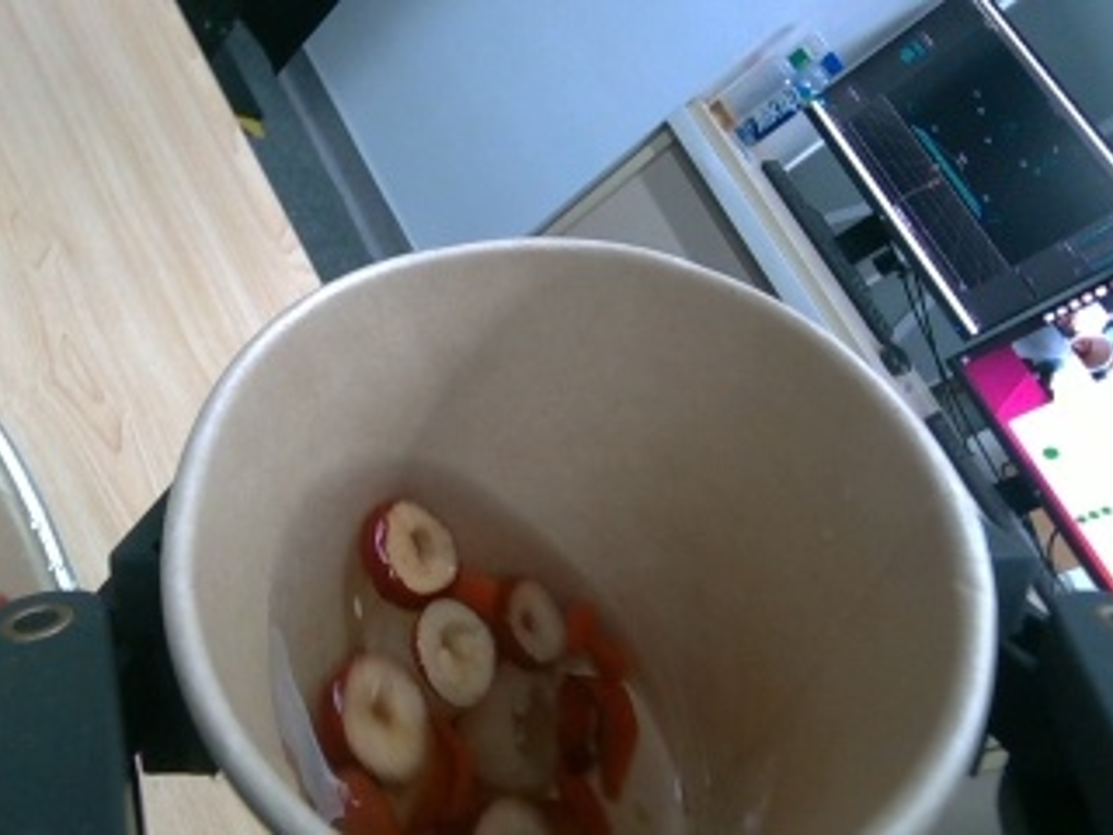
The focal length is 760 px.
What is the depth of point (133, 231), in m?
0.41
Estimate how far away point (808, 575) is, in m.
0.09
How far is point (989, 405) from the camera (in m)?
1.50
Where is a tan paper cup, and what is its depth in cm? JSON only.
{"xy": [568, 523], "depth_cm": 12.7}
